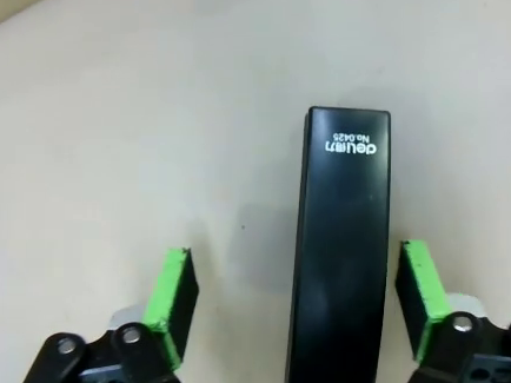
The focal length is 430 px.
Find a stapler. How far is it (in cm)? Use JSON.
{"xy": [342, 239], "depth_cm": 12.8}
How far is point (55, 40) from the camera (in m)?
0.188
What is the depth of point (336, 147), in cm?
13.5
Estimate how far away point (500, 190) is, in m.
0.164
